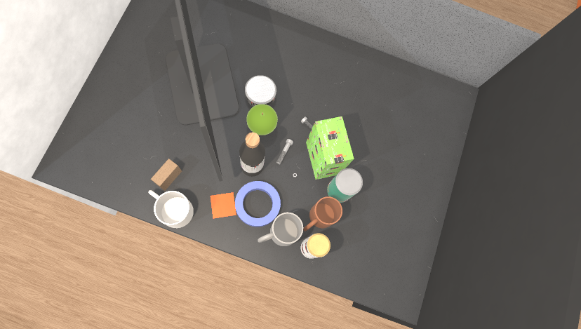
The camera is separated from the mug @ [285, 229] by 106.2 cm.
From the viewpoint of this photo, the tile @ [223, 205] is 106.5 cm away.
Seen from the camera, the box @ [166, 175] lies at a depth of 100.9 cm.
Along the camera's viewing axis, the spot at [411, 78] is 120.7 cm out.
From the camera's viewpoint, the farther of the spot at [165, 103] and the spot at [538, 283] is the spot at [165, 103].
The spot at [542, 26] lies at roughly 211.7 cm from the camera.
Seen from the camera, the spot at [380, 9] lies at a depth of 108.1 cm.
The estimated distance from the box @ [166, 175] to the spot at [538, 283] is 79.5 cm.
